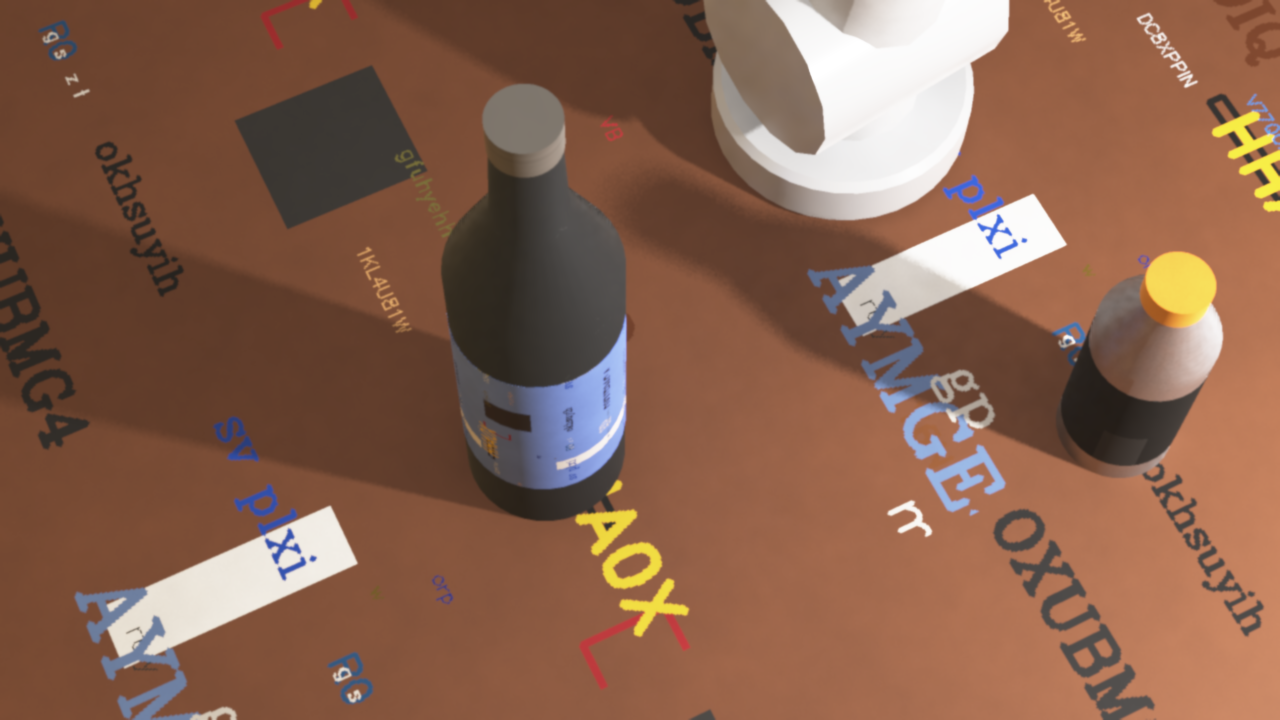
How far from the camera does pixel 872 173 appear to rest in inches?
45.12

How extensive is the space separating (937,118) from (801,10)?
0.13m

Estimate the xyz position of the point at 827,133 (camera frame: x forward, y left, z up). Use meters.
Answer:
(1.085, -0.088, 0.106)

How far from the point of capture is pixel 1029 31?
1225 mm

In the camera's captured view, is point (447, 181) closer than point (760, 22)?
No

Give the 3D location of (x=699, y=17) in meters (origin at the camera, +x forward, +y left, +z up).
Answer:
(1.227, -0.031, 0.181)

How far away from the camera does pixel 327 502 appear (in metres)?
1.10

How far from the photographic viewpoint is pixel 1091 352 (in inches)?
41.10

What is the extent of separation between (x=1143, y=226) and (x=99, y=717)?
0.56 meters

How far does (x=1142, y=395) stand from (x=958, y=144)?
197mm

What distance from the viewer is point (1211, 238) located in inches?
46.13

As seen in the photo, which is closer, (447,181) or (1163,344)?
(1163,344)

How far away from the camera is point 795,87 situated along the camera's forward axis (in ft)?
3.56

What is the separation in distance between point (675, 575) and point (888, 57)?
0.26 m

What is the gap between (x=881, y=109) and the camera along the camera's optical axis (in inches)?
43.45

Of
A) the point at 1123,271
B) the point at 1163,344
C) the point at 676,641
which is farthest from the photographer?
the point at 1123,271

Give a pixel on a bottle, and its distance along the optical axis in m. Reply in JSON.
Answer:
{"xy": [1141, 367], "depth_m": 1.018}

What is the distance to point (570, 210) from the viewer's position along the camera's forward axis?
90.5cm
